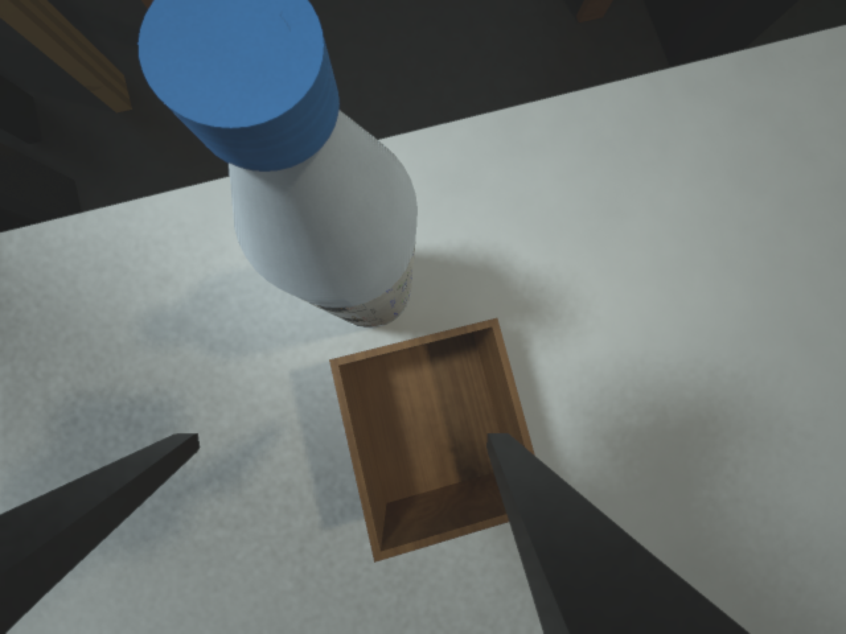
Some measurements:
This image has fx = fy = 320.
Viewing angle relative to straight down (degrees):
7
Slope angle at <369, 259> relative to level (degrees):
64
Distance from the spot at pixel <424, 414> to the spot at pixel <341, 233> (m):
0.192
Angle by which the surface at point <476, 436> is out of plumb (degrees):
90
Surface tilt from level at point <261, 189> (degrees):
65
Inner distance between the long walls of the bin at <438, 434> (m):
0.098
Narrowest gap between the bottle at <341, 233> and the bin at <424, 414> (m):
0.017
